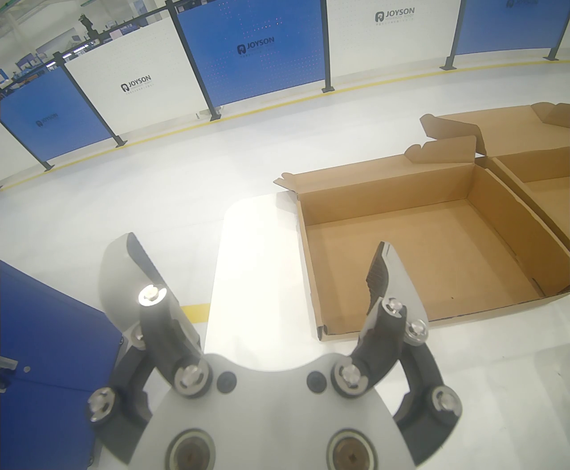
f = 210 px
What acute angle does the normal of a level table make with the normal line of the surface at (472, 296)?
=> 1°.
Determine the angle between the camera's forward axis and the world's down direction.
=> 40°.
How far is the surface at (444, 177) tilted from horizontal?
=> 75°.
